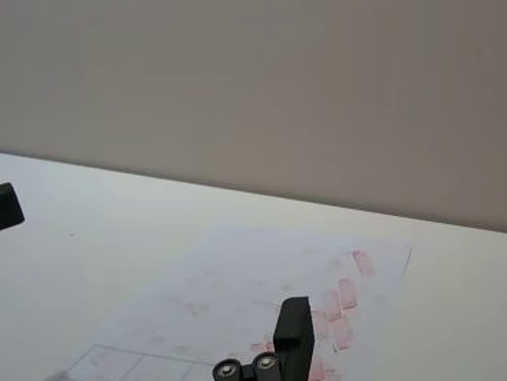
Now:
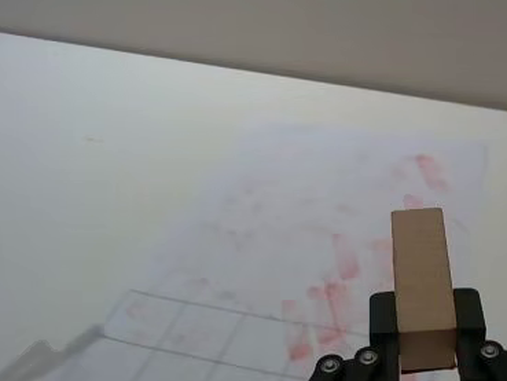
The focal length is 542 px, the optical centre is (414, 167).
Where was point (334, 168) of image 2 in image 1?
[281, 258]
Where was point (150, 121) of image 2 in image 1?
[127, 220]
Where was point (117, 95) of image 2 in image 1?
[100, 200]
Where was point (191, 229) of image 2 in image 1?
[155, 299]
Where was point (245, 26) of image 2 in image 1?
[216, 151]
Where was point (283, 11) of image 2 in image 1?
[250, 139]
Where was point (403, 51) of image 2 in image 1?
[345, 173]
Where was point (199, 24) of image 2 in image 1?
[178, 148]
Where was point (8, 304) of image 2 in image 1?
out of view
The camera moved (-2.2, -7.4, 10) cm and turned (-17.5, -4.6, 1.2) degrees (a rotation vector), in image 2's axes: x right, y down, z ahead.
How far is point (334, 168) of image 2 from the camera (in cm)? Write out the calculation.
Match in image 1: (281, 258)
Lens distortion: small
With the camera's turn undone = (281, 258) rotated by (17.5, 4.6, -1.2) degrees = (327, 93)
Parallax in y = 93 − 168 = -75 px
Pixels from centre = 93 − 167 = -74 px
Depth = (focal length × move down − pixels from centre × move ahead) ÷ parallax = (542 × (-7.4) − (-74) × 10) ÷ (-75) = (-4010.8 − (-740)) ÷ (-75) = -3270.8 ÷ (-75) = 43.6 cm
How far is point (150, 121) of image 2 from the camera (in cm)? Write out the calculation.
Match in image 1: (127, 220)
Lens distortion: small
With the camera's turn undone = (127, 220) rotated by (17.5, 4.6, -1.2) degrees = (176, 59)
Parallax in y = 59 − 121 = -62 px
Pixels from centre = 59 − 167 = -108 px
Depth = (focal length × move down − pixels from centre × move ahead) ÷ parallax = (542 × (-7.4) − (-108) × 10) ÷ (-62) = (-4010.8 − (-1080)) ÷ (-62) = -2930.8 ÷ (-62) = 47.3 cm
